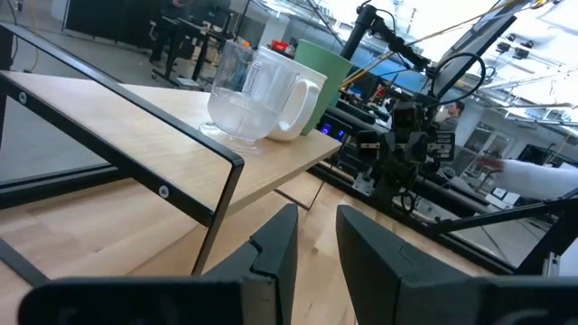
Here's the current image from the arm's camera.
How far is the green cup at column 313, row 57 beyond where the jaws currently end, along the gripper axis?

Something like 32.5 centimeters.

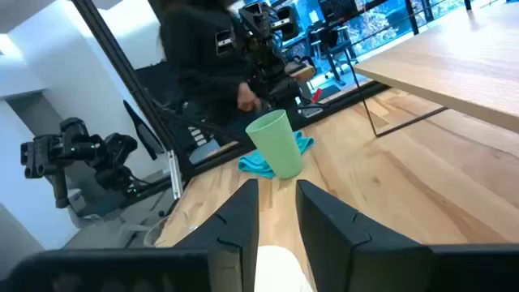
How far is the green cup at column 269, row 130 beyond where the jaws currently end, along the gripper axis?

Something like 36.2 centimeters.

